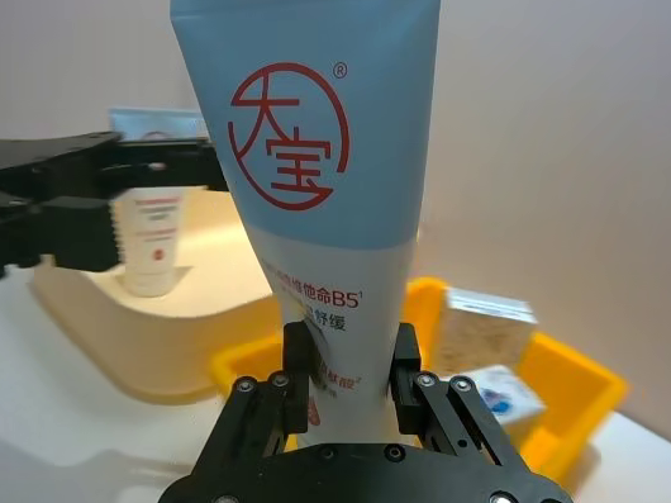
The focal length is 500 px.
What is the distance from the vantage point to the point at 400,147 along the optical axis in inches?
4.89

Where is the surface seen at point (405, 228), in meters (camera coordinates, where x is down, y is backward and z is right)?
(-0.006, -0.139, 0.019)

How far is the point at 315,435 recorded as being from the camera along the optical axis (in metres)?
0.175

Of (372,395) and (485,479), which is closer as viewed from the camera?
(485,479)

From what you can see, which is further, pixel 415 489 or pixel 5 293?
pixel 5 293

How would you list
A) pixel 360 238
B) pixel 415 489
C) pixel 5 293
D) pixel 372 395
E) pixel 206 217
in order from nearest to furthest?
pixel 415 489 < pixel 360 238 < pixel 372 395 < pixel 5 293 < pixel 206 217

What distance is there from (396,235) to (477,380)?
0.161 m

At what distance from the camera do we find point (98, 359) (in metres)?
0.381

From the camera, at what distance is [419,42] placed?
0.364ft

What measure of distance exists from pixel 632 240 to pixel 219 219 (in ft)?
1.437

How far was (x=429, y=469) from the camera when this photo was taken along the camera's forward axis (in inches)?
4.62

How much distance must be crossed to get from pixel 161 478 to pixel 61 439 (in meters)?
0.073

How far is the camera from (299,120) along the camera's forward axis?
12.7 centimetres

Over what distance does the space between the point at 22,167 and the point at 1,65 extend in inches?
23.42

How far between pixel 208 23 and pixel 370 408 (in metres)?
0.127

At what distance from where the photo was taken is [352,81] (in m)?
0.118

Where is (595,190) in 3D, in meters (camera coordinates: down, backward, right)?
(-0.052, -0.425, 0.221)

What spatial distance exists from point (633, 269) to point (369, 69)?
0.390m

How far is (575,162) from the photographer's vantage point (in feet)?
1.420

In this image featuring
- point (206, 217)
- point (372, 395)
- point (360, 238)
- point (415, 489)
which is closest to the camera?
point (415, 489)

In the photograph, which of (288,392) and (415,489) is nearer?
(415,489)

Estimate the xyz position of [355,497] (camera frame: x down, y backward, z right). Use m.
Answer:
(0.055, -0.112, 0.004)

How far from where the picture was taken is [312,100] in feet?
0.406
